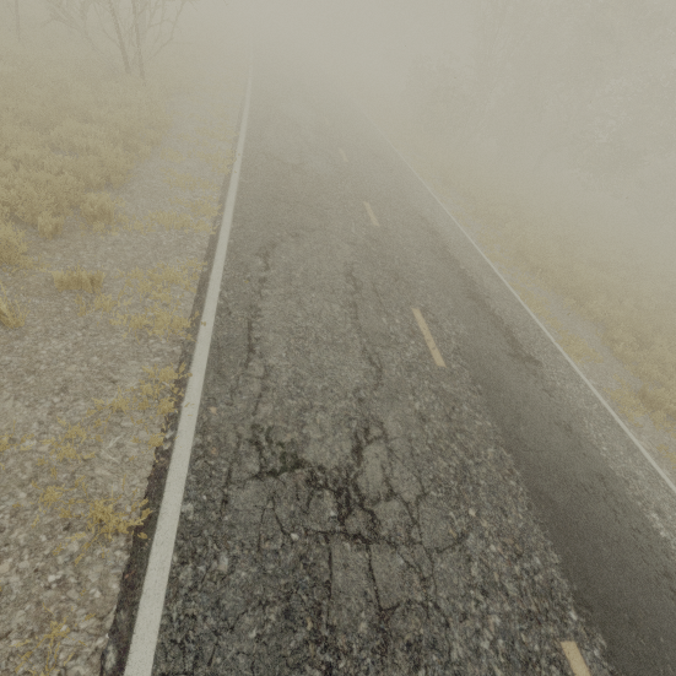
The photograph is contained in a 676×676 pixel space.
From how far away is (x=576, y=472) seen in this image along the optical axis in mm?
5609

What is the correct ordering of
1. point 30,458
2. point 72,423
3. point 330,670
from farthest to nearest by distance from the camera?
1. point 72,423
2. point 30,458
3. point 330,670

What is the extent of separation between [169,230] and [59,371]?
3659 mm

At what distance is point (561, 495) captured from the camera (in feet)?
17.0

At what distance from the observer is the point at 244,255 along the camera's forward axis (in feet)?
22.8

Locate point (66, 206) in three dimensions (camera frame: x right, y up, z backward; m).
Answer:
(-4.54, 2.21, -6.37)

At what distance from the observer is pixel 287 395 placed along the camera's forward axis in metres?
4.85

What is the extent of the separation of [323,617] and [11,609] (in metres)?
2.26

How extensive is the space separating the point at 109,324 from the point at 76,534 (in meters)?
2.64

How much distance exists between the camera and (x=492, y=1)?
19398mm

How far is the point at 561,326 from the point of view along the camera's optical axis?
982cm

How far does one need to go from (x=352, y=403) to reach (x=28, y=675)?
358 cm

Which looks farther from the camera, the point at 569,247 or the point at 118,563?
the point at 569,247

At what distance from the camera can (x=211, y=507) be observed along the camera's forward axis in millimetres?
3627

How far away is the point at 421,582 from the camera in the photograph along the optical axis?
372cm

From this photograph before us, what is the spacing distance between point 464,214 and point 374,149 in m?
5.26

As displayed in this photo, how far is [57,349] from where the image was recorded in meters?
4.45

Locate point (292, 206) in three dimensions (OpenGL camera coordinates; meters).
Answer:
(-1.08, 3.14, -9.18)

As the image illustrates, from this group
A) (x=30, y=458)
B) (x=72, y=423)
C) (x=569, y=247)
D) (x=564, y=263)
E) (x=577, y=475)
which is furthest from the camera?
(x=569, y=247)

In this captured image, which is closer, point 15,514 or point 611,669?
point 15,514

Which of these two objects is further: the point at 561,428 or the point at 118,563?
the point at 561,428

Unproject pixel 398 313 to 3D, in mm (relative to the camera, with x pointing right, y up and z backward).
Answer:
(1081, 460, -7100)
